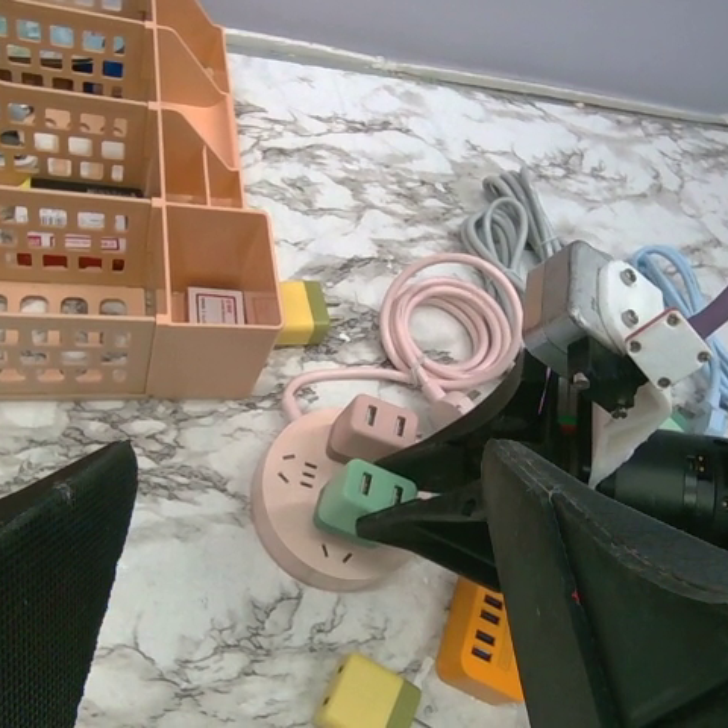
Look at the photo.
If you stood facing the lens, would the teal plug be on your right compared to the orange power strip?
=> Yes
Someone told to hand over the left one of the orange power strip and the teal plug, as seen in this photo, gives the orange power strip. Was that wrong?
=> Yes
